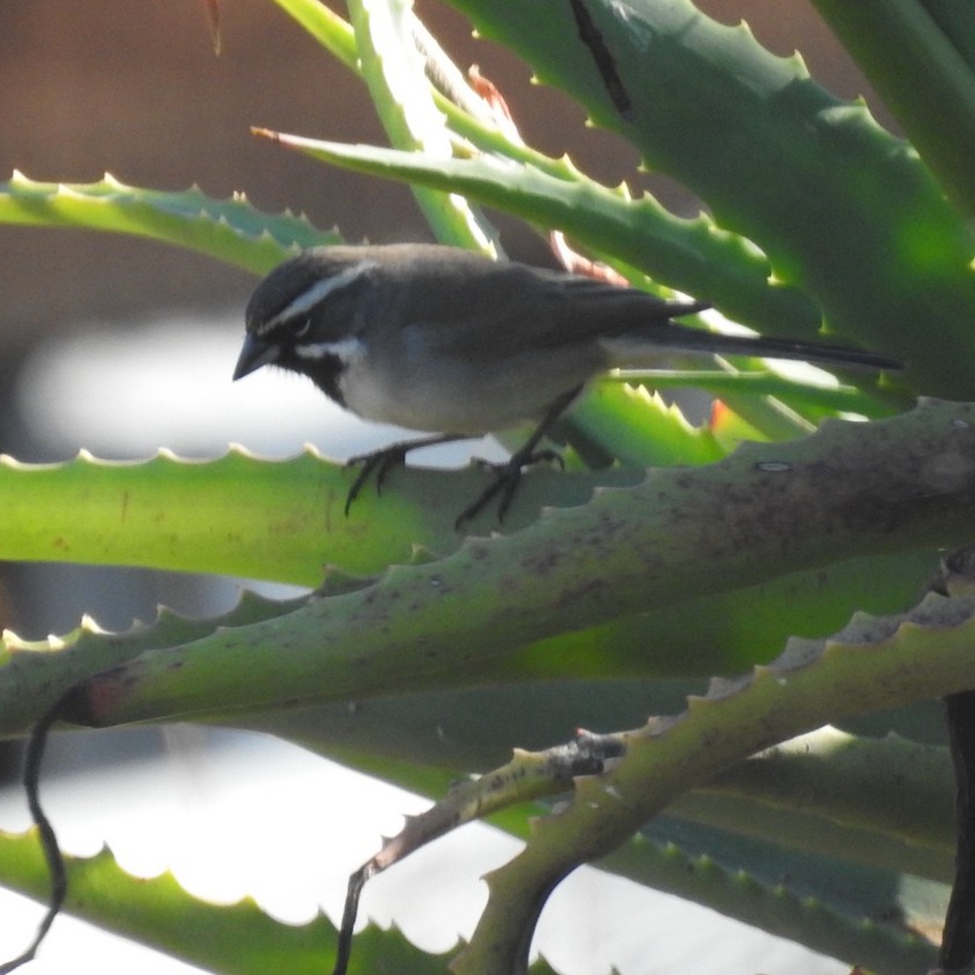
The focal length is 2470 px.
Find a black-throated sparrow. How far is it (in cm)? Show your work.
Location: (472, 343)
Edge pixels: (246, 337), (901, 364)
Size in the image = √((901 - 246)² + (364 - 337)²) = 656 px
Real size ≈ 13.0 cm
Depth = focal length · real size / size in the image = 2470 · 13.0 / 656 = 48.9 cm
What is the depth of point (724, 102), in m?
0.332
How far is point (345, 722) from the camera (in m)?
0.308
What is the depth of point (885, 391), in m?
0.339
